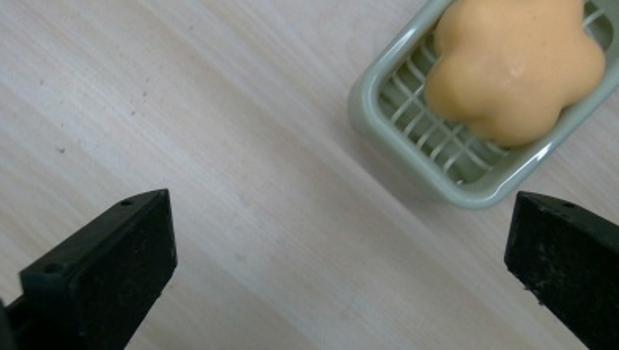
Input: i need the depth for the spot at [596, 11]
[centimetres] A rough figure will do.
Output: about 16 cm
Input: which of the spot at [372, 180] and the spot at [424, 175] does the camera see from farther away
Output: the spot at [372, 180]
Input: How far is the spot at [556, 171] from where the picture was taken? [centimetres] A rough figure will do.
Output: about 18 cm
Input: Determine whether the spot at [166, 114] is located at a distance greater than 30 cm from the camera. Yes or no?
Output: no
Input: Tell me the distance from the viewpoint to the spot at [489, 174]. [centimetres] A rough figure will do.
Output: about 17 cm
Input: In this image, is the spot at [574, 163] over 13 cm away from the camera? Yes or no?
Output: yes
